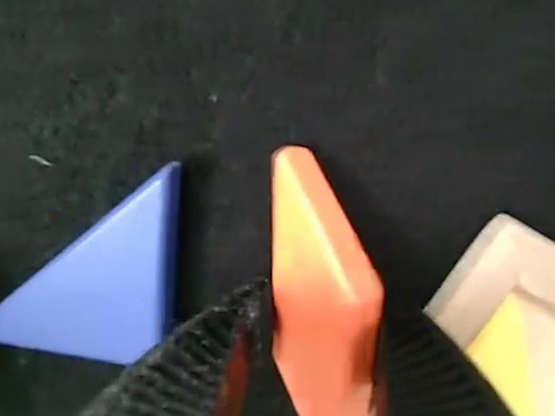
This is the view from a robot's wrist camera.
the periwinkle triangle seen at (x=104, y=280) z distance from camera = 125 millimetres
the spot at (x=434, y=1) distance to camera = 102 millimetres
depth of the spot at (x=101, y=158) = 121 millimetres
